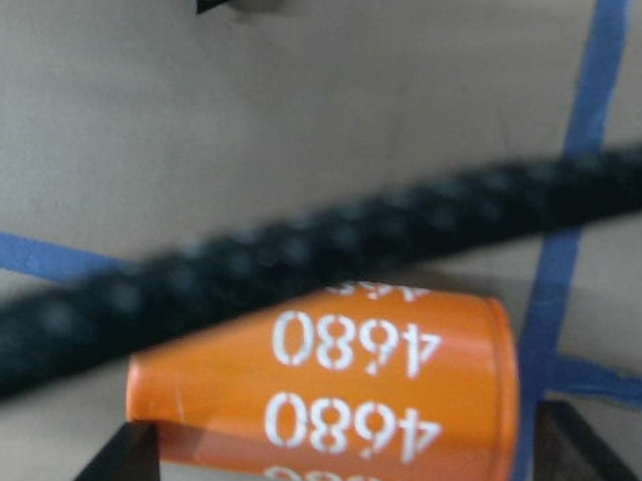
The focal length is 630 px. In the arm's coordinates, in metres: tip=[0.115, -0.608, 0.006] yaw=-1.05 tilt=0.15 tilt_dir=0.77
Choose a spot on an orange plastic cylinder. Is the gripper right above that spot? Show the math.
Orange plastic cylinder: pixel (326, 401)
Spot straight below the gripper: (337, 418)
Error right in the image ≈ -0.003 m
Error up in the image ≈ 0.013 m
Image right, in the arm's axes = (cos(yaw), sin(yaw)) = (cos(-1.05), sin(-1.05)) = (0.498, -0.867)
Image up, in the arm's axes = (-sin(yaw), cos(yaw)) = (0.867, 0.498)
Move = error right × image right + error up × image up = -0.003 × (0.498, -0.867) + 0.013 × (0.867, 0.498) = (0.010, 0.009) m
New position = tip + move = (0.115, -0.608) + (0.010, 0.009) = (0.125, -0.599) m
Length of the move = √(0.010² + 0.009²) = 0.013 m
Lined up (within 0.02 m)? 0.013 < 0.02, so yes
